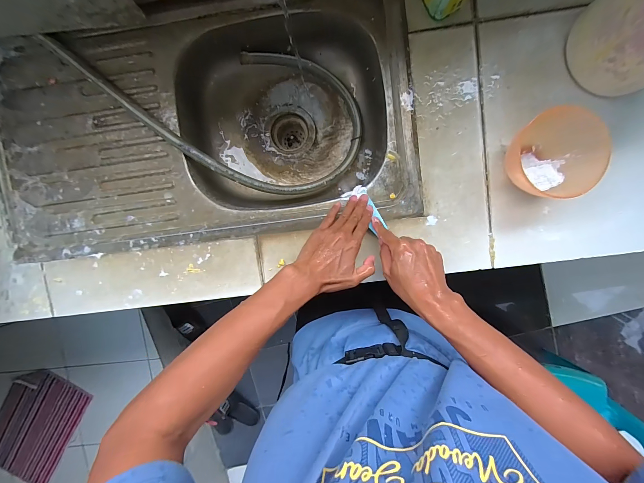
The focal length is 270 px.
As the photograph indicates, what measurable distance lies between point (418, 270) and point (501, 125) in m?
0.290

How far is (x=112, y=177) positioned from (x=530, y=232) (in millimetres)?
736

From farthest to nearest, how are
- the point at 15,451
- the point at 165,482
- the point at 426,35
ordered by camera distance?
the point at 15,451, the point at 426,35, the point at 165,482

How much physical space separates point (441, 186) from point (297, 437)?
411mm

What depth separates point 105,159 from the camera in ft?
1.577

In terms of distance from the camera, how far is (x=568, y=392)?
302mm

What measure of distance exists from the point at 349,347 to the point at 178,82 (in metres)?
0.531

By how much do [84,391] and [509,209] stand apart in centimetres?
190.2

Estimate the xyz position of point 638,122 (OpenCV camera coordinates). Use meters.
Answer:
(0.510, -0.192, 0.439)

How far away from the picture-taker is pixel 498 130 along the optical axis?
448 mm

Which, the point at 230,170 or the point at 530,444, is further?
the point at 230,170

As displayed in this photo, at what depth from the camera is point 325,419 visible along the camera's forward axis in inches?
11.13

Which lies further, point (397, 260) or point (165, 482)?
point (397, 260)

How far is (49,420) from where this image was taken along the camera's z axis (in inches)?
53.18

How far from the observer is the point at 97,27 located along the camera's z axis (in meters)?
0.446

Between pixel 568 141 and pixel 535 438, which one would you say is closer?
pixel 535 438

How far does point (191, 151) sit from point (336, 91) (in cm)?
31.3

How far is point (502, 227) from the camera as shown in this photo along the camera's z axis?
46.2 centimetres

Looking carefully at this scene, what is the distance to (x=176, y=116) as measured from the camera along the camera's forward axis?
47.8 centimetres

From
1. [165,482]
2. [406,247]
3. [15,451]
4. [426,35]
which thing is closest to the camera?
[165,482]

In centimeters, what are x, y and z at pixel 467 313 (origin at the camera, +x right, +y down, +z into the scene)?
(18.7, 9.2, 35.0)

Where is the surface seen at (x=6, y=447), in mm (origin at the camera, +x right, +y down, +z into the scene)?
(-1557, 1015, 1347)

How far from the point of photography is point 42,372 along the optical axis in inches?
50.58
